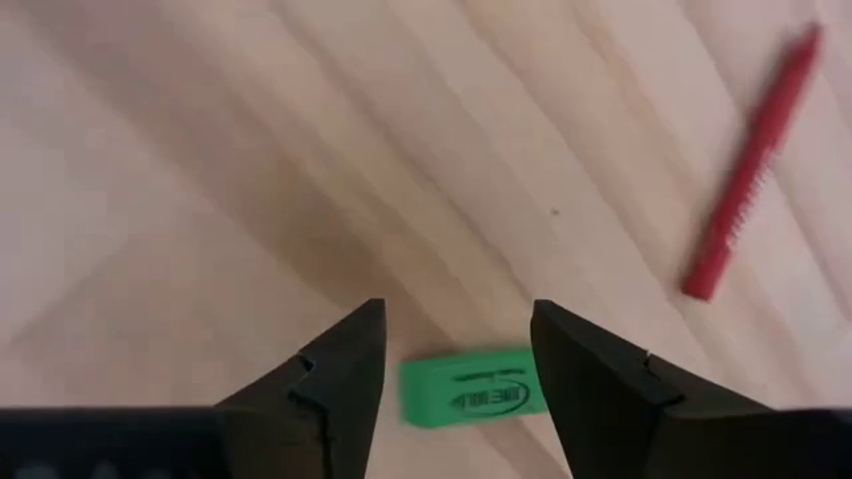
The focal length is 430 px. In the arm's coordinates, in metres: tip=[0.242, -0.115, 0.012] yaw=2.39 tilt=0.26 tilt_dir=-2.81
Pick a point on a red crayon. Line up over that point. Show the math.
Red crayon: at (750, 168)
Where the gripper would land: (450, 295)
Offset right in the picture ≈ 0.093 m
Offset up in the picture ≈ 0.039 m
Picture right, in the arm's axes = (cos(yaw), sin(yaw)) = (cos(2.39), sin(2.39)) = (-0.731, 0.683)
Picture up, in the arm's axes = (-sin(yaw), cos(yaw)) = (-0.683, -0.731)
Move = offset right · picture right + offset up · picture up = 0.093 · (-0.731, 0.683) + 0.039 · (-0.683, -0.731) = (-0.095, 0.035) m
New position = tip + move = (0.242, -0.115) + (-0.095, 0.035) = (0.147, -0.080) m
Length of the move = √((-0.095)² + 0.035²) = 0.101 m
Lined up before moving (within 0.02 m)? 0.101 ≥ 0.02, so no
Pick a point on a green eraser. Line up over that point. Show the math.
Green eraser: at (469, 390)
Where the gripper would land: (450, 295)
Offset right in the picture ≈ 0.005 m
Offset up in the picture ≈ -0.028 m
Picture right, in the arm's axes = (cos(yaw), sin(yaw)) = (cos(2.39), sin(2.39)) = (-0.731, 0.683)
Picture up, in the arm's axes = (-sin(yaw), cos(yaw)) = (-0.683, -0.731)
Move = offset right · picture right + offset up · picture up = 0.005 · (-0.731, 0.683) + (-0.028) · (-0.683, -0.731) = (0.015, 0.024) m
New position = tip + move = (0.242, -0.115) + (0.015, 0.024) = (0.257, -0.091) m
Length of the move = √(0.015² + 0.024²) = 0.028 m
Lined up before moving (within 0.02 m)? 0.028 ≥ 0.02, so no
